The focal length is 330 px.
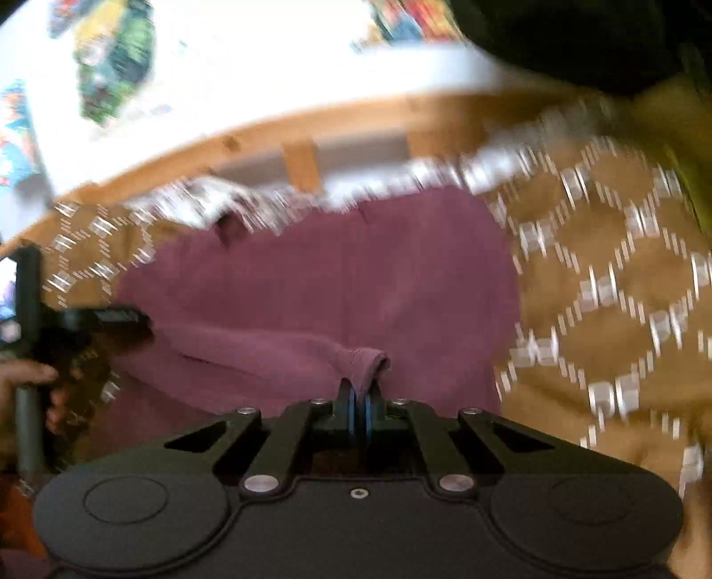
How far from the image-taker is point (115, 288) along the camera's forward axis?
34.6cm

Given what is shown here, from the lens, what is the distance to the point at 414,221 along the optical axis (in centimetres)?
30.7

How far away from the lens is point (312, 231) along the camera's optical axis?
346 mm

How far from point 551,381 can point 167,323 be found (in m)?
0.336

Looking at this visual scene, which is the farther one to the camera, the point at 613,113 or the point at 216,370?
the point at 613,113

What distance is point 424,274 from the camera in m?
0.255

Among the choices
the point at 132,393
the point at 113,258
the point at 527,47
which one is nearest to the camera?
the point at 527,47

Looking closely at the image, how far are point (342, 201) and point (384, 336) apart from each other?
0.263 metres

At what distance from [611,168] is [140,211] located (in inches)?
23.39

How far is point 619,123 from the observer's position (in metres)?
0.251

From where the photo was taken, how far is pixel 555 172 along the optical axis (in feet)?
0.819

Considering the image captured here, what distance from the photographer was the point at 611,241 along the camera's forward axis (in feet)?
0.665

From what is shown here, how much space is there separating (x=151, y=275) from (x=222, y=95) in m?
0.344

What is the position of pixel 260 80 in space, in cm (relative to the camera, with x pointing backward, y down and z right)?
(-44.1, -37.7, -16.5)

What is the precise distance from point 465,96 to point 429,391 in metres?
0.412

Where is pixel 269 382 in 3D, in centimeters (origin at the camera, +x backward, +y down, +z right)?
(-20.9, 4.9, -6.0)

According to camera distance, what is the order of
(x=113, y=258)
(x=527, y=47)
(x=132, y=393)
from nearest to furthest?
(x=527, y=47), (x=132, y=393), (x=113, y=258)

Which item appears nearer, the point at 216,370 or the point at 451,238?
the point at 216,370

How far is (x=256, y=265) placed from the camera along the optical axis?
328 millimetres

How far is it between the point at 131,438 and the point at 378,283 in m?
0.250

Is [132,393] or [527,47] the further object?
[132,393]

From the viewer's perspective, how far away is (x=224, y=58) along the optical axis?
0.414 m

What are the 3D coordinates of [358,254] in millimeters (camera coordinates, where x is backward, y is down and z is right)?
(-301, -48, -2)
